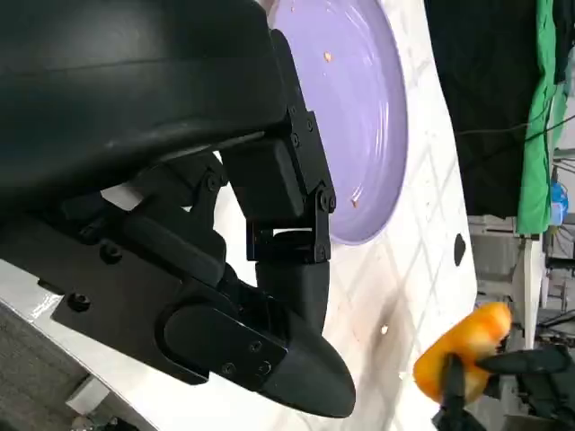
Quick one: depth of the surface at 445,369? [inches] 12.9 in
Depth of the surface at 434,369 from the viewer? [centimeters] 33.5 cm
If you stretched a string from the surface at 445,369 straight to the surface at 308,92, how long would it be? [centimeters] 27.8 cm
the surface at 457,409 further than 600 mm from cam No
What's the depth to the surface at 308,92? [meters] 0.259 m
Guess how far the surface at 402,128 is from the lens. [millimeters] 358 mm
